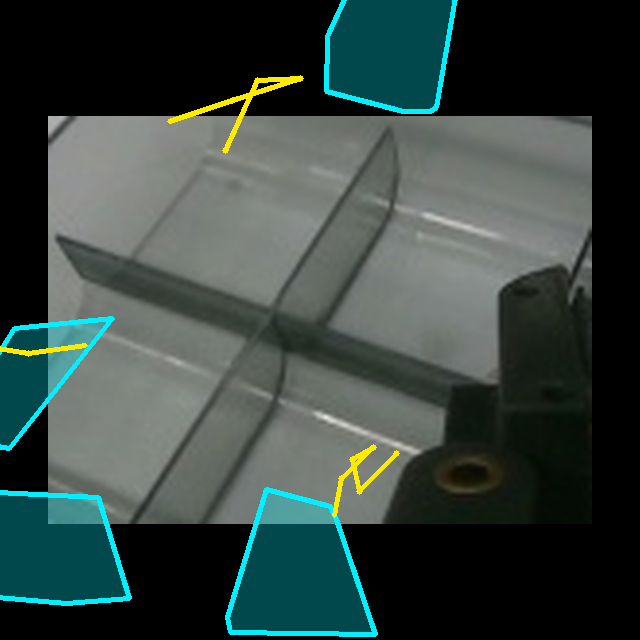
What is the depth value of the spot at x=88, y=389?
The camera is 221 millimeters from the spot at x=88, y=389.
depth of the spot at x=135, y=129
The spot at x=135, y=129 sits about 226 millimeters away.
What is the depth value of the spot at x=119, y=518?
About 202 millimeters from the camera.
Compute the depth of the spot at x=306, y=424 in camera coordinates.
About 201 millimeters from the camera.
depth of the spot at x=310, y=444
199 millimeters.
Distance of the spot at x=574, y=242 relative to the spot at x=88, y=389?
My estimate is 125 millimeters.
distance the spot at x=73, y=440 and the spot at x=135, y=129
approx 78 millimeters
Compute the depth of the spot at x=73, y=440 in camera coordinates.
It's roughly 215 millimeters from the lens.
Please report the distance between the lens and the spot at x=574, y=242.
Approximately 208 millimeters.
